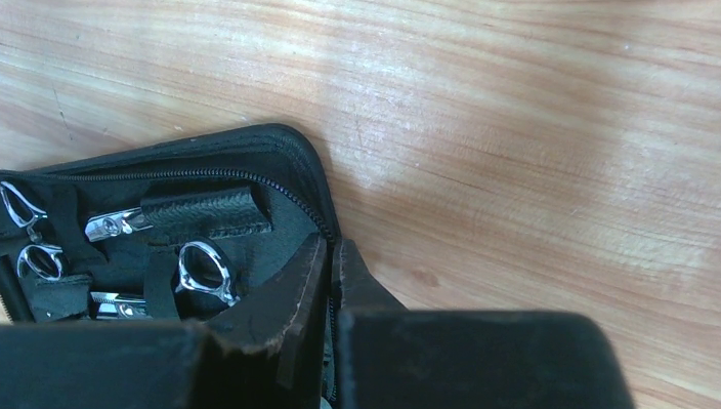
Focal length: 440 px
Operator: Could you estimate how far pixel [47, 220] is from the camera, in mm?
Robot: 202 mm
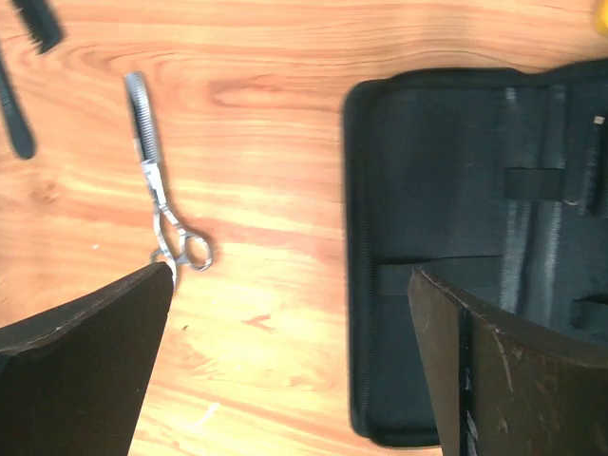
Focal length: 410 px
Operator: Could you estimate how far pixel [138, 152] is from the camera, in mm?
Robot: 292 mm
